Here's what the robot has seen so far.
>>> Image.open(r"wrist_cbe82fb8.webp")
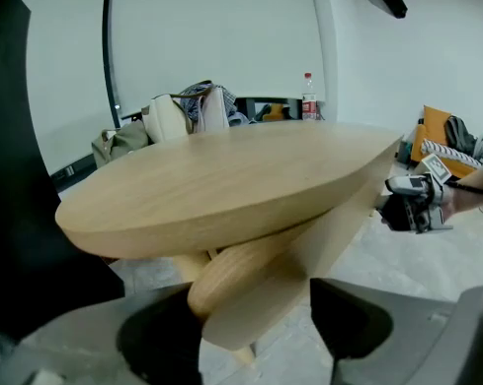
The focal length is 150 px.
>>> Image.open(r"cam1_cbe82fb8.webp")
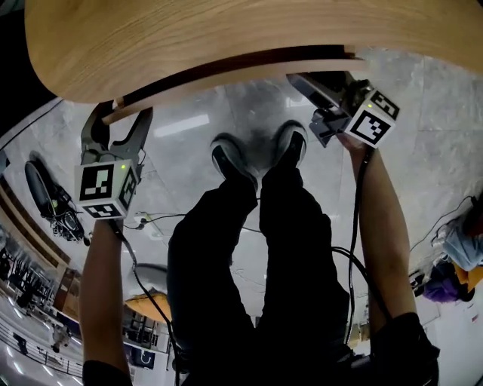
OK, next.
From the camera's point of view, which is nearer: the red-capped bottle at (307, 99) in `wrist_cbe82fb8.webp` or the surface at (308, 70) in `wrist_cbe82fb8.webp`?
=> I'd say the red-capped bottle at (307, 99) in `wrist_cbe82fb8.webp`.
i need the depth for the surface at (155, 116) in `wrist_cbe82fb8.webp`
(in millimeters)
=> That's 572 mm.
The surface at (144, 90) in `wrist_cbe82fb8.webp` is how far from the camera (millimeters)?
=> Its depth is about 684 mm.
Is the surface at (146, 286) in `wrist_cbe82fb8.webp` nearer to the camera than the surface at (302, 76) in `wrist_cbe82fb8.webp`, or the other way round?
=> That would be the surface at (146, 286) in `wrist_cbe82fb8.webp`.
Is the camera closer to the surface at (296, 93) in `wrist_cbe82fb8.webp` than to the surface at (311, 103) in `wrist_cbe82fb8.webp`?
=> No
